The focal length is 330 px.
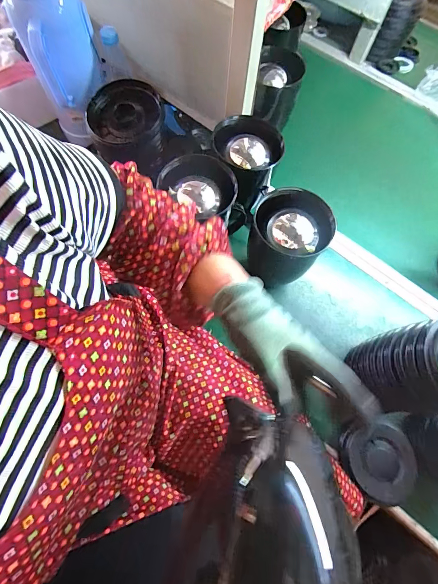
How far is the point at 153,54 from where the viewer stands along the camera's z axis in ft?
2.18

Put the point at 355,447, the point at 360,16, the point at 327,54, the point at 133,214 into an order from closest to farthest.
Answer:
the point at 133,214 → the point at 355,447 → the point at 360,16 → the point at 327,54

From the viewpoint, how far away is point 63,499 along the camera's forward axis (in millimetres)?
273

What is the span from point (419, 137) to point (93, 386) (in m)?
0.99

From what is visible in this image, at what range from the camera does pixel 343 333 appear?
0.65m

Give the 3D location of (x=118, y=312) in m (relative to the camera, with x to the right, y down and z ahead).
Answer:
(-0.097, 0.019, 0.313)

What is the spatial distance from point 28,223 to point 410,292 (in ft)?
2.28

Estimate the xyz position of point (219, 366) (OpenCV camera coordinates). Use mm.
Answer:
(-1, 112, 503)

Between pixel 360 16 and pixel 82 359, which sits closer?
pixel 82 359

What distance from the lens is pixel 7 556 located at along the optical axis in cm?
24.2

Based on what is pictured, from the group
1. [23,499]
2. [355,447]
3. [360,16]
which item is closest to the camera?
[23,499]

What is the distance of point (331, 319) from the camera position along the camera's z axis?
25.85 inches

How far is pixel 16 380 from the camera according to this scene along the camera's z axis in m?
0.23

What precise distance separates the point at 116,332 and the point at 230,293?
114 mm

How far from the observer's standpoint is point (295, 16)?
0.71 m

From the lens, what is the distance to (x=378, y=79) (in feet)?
2.98

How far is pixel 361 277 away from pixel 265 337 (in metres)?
0.50

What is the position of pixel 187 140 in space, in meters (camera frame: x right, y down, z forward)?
(-0.077, -0.364, 0.760)

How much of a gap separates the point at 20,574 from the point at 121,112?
64.5cm

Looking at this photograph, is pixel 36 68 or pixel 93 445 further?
pixel 36 68

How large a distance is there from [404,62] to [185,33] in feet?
2.37

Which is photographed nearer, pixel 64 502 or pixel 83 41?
pixel 64 502

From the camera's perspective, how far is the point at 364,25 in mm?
836
